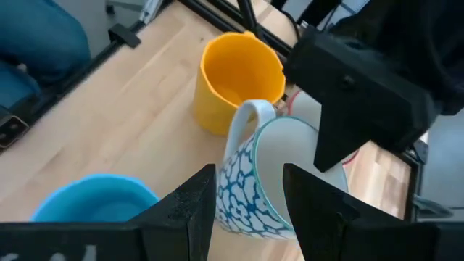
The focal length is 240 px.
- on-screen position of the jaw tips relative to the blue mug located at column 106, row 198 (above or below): Above.
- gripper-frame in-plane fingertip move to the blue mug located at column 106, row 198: 0.12m left, 0.07m down.
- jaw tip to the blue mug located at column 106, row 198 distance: 0.15m.
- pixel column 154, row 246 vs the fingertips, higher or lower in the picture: Lower.
